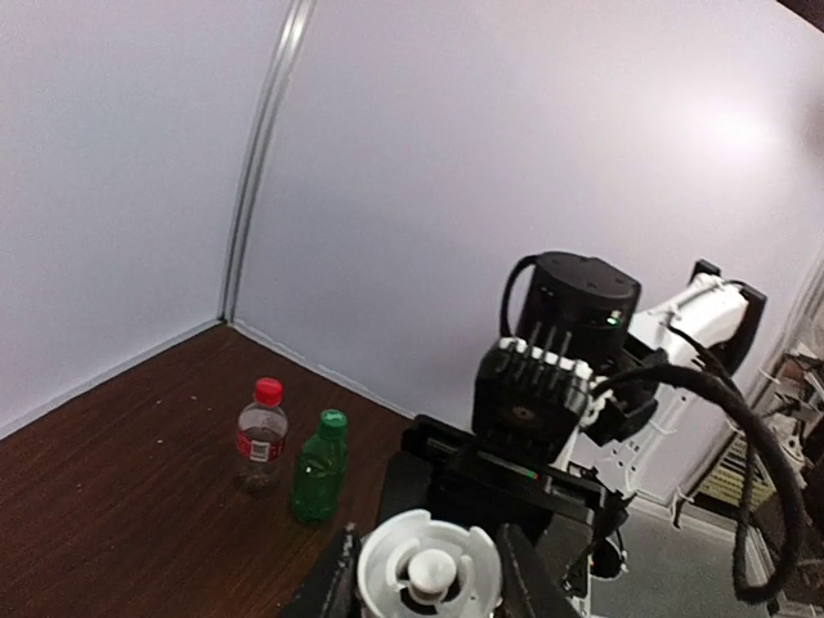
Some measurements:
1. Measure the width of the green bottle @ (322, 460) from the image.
5.7 centimetres
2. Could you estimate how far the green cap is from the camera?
44.4 centimetres
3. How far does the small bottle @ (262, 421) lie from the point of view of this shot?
46.6 centimetres
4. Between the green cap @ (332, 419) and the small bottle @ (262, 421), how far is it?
9.3 centimetres
